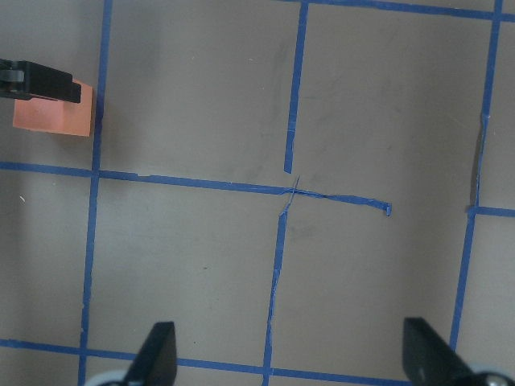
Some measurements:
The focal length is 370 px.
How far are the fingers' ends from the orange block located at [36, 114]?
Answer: Approximately 388 mm.
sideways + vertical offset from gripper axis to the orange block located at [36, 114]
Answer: 260 mm left and 119 mm up.
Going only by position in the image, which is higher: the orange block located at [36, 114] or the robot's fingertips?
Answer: The orange block located at [36, 114].
